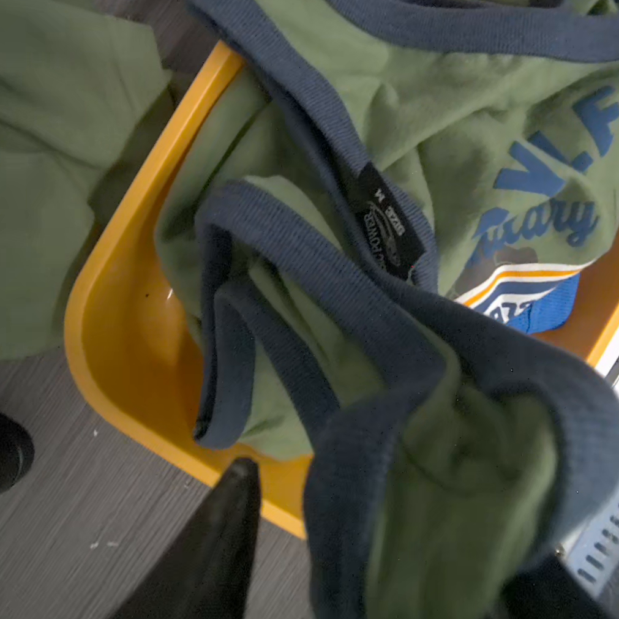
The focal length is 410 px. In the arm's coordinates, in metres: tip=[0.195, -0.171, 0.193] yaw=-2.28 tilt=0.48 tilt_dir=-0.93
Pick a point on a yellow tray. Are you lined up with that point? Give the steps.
Yellow tray: pixel (133, 353)
Where the gripper would land: (320, 327)
Offset right in the image: about -0.104 m
Offset up in the image: about -0.003 m
Image right, in the arm's axes = (cos(yaw), sin(yaw)) = (cos(-2.28), sin(-2.28)) = (-0.651, -0.759)
Image up, in the arm's axes = (-sin(yaw), cos(yaw)) = (0.759, -0.651)
Move = offset right * image right + offset up * image up = -0.104 * (-0.651, -0.759) + (-0.003) * (0.759, -0.651) = (0.065, 0.081) m
Target = tip + move = (0.195, -0.171) + (0.065, 0.081) = (0.260, -0.090) m
Distance to move = sqrt(0.065^2 + 0.081^2) = 0.104 m
Lined up (within 0.02 m)? 0.104 >= 0.02, so no
